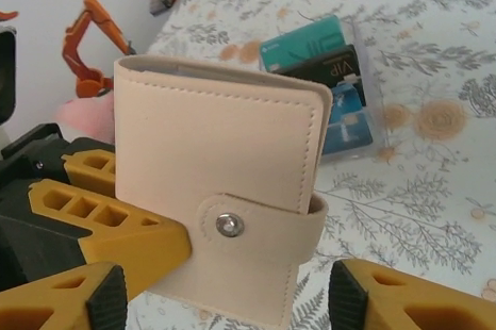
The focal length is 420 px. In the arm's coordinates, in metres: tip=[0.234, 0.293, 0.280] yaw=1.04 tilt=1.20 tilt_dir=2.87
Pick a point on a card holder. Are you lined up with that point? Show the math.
Card holder: pixel (219, 162)
Going straight down, the gripper lands: below the image
Error right in the image ~ -0.017 m
Error up in the image ~ 0.048 m
Image right, in the arm's axes = (cos(yaw), sin(yaw)) = (cos(1.04), sin(1.04)) = (0.506, 0.862)
Image up, in the arm's axes = (-sin(yaw), cos(yaw)) = (-0.862, 0.506)
Move = error right * image right + error up * image up = -0.017 * (0.506, 0.862) + 0.048 * (-0.862, 0.506) = (-0.050, 0.010) m
Goal = tip + move = (0.234, 0.293) + (-0.050, 0.010) = (0.184, 0.303) m
Distance to move = sqrt((-0.050)**2 + 0.010**2) = 0.051 m
Lined up (within 0.02 m)? 0.051 >= 0.02, so no
